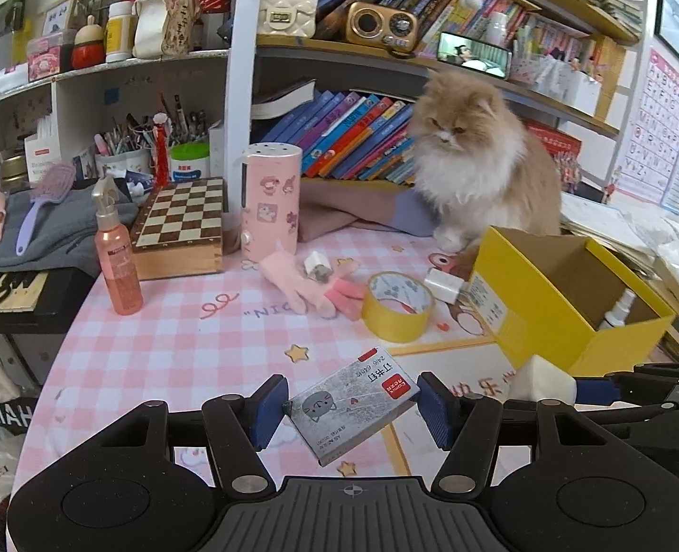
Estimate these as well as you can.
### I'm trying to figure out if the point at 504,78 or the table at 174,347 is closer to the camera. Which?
the table at 174,347

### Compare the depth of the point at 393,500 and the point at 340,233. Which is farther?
the point at 340,233

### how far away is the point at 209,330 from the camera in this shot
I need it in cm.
39.0 cm

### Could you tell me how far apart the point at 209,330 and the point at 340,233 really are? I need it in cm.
31.3 cm

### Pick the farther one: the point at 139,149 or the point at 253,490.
the point at 139,149

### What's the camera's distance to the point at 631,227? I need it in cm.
64.4 cm

